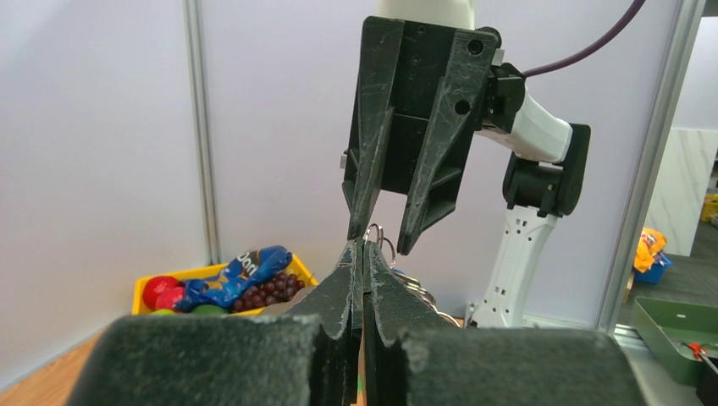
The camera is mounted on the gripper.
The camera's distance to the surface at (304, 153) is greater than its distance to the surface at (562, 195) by 0.424 metres.
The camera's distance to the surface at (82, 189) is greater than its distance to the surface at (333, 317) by 0.626 metres.
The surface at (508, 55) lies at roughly 0.719 metres from the camera.
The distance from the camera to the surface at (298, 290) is 0.807 metres.
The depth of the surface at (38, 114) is 0.616 metres.
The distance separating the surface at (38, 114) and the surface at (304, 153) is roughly 0.503 metres.
